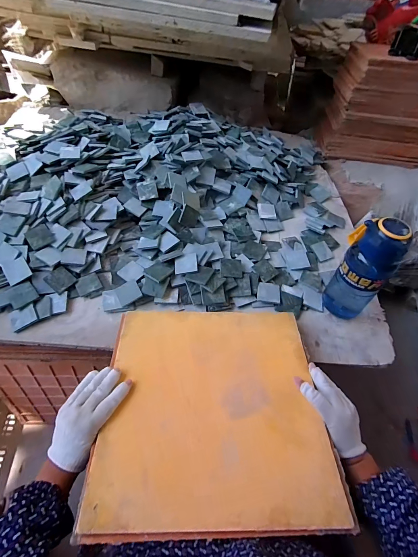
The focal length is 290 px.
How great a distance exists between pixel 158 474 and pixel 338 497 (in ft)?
0.761

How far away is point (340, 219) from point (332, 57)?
88.7 centimetres

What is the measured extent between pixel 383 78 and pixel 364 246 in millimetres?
765

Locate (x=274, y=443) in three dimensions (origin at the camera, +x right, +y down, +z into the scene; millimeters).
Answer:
(94, 235, 409)

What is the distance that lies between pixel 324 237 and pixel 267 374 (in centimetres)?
45.8

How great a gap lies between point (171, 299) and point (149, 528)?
1.244 ft

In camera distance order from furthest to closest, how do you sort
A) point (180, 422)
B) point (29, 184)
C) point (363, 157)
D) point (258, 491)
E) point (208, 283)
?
point (363, 157), point (29, 184), point (208, 283), point (180, 422), point (258, 491)

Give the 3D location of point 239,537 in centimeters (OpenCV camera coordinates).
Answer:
(3.6, 30.7, 34.0)

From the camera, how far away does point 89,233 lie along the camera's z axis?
69.0 centimetres

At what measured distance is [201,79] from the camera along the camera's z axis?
1.262 meters

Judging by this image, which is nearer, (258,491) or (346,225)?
(258,491)

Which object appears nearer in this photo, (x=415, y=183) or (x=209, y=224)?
(x=209, y=224)

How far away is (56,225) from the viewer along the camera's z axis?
68.2cm

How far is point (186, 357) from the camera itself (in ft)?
1.634

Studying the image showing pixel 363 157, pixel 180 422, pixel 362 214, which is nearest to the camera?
pixel 180 422

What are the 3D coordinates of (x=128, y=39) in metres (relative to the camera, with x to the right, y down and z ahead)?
(-0.283, -0.838, 1.007)

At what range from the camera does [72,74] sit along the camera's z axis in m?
1.101

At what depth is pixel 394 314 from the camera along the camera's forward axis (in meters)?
1.205

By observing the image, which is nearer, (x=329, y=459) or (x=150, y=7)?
(x=329, y=459)

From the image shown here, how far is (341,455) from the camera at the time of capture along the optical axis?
41.5 centimetres

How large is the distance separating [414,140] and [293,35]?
82.3 centimetres

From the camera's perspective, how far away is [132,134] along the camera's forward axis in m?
0.941

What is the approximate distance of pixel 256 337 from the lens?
1.672 feet
